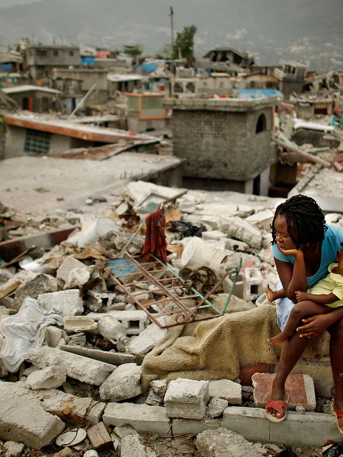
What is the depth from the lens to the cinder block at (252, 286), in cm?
395.7
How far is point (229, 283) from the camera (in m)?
4.121
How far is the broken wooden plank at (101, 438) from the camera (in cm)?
278.1
